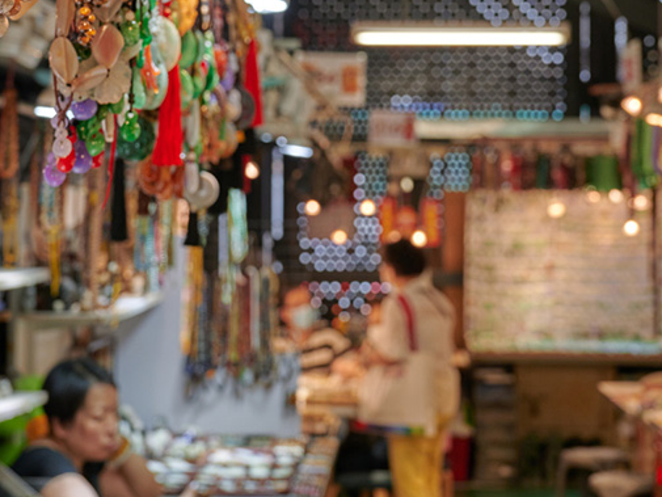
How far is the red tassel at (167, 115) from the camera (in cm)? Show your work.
Edges: (172, 67), (166, 166)
Physical size: about 19.4 cm
Size in the image = sqrt((172 - 166)^2 + (166 - 67)^2) = 99 px
Focal length: about 1250 px
Depth = focal length * physical size / size in the image = 1250 * 19.4 / 99 = 244.9 cm
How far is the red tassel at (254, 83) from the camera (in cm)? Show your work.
Edges: (249, 42), (257, 126)
Physical size: about 23.1 cm
Size in the image = sqrt((257 - 249)^2 + (126 - 42)^2) = 84 px
Depth = focal length * physical size / size in the image = 1250 * 23.1 / 84 = 343.8 cm
